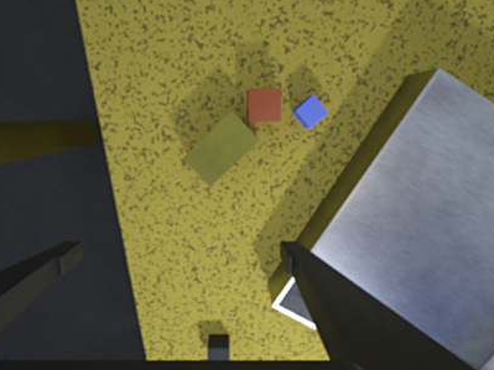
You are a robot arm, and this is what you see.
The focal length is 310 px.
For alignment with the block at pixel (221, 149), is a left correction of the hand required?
No

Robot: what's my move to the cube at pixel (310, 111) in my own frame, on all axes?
Right: 0.103 m, up: 0.070 m and forward: 0.167 m

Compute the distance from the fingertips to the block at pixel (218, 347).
Around 0.264 m

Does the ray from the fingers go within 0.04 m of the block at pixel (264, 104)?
No

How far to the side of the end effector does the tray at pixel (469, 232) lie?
Right: 0.290 m

